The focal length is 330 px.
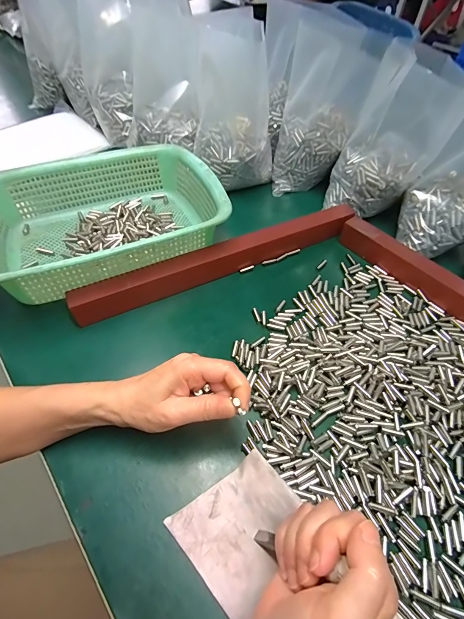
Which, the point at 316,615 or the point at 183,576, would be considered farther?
the point at 183,576

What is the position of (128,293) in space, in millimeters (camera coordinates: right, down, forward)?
(-119, -19, 380)

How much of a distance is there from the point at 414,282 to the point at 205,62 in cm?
42.5

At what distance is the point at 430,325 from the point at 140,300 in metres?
0.350

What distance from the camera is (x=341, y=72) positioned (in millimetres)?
418

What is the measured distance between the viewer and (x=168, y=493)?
0.281m

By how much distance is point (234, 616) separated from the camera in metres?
0.232

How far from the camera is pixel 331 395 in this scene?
332mm

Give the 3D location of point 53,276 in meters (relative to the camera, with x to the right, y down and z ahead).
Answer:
(-0.188, -0.035, 0.351)

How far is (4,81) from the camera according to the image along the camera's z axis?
3.699 ft

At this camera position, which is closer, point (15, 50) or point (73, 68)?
point (73, 68)

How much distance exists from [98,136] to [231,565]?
2.518 feet

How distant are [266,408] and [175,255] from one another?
21.3 centimetres

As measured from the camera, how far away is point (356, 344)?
363 millimetres

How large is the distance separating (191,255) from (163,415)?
0.702 feet

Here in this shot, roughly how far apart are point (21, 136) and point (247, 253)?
54.4cm

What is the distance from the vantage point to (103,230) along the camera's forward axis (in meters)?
0.474

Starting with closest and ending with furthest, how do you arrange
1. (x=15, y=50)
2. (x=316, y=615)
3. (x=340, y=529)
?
(x=316, y=615) → (x=340, y=529) → (x=15, y=50)

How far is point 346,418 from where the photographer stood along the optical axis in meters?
0.314

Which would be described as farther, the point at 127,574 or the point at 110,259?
the point at 110,259

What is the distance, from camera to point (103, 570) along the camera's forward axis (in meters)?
0.252

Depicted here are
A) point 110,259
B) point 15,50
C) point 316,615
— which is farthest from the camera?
point 15,50

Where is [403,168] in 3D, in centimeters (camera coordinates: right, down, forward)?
(24.4, -20.1, 45.3)
